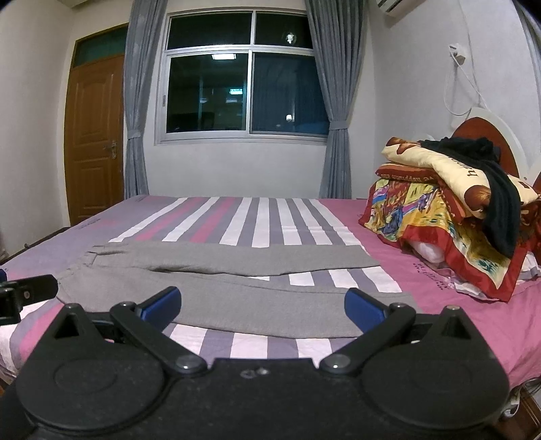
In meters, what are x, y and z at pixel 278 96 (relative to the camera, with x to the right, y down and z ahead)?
(0.119, -1.219, 2.043)

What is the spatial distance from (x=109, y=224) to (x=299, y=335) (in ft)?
3.022

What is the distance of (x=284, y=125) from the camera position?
6.974ft

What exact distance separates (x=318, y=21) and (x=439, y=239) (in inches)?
88.31

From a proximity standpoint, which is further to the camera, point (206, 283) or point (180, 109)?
point (180, 109)

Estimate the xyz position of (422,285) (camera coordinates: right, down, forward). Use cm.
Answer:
(39.2, 13.4, 53.5)

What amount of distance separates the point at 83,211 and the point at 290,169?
7.199 ft

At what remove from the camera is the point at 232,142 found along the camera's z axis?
2.115 metres

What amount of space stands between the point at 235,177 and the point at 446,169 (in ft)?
5.983

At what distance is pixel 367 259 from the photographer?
674mm

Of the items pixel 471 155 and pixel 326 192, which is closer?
pixel 471 155

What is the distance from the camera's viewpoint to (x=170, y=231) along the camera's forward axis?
87.3 centimetres

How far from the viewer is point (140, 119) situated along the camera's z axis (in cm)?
191.5

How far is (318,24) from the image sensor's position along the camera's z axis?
1.691m

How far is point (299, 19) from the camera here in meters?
1.783

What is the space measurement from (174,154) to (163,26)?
1.372 metres

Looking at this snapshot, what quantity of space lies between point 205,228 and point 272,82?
1.754m

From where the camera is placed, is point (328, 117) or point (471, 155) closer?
point (471, 155)

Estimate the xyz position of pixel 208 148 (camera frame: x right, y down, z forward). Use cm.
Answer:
(-50.3, -73.8, 212.3)

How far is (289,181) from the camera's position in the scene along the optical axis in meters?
2.224

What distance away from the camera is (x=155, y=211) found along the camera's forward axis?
1169 millimetres
